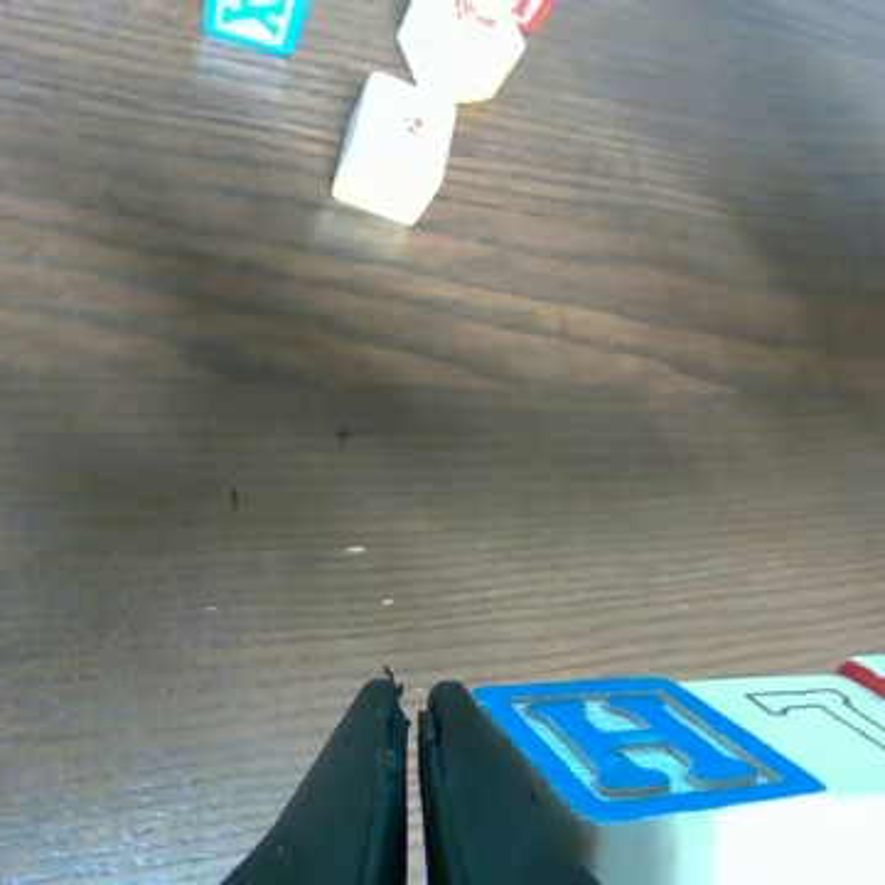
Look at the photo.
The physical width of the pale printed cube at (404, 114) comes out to 3.1 cm.
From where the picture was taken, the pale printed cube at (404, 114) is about 24.6 cm away.
